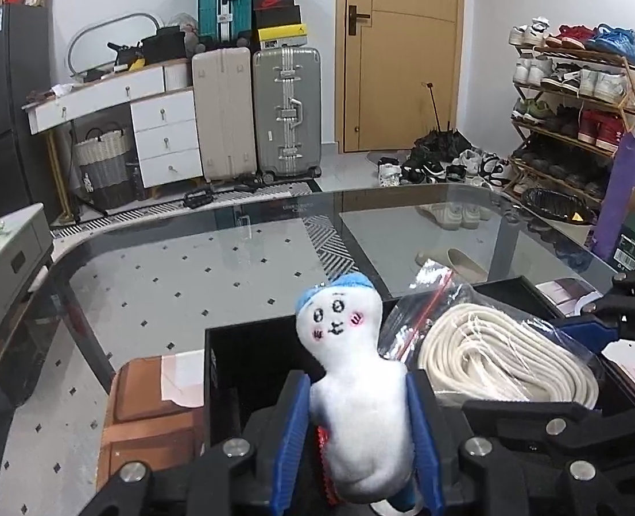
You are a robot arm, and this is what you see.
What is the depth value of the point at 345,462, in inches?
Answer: Close to 3.7in.
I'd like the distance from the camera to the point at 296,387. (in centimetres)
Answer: Around 10.7cm.
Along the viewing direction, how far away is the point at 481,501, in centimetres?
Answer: About 5.5cm from the camera.
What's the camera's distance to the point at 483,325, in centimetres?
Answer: It's roughly 14.7cm from the lens.
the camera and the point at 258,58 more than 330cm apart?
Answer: no
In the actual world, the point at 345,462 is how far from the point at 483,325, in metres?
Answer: Estimated: 0.092m.
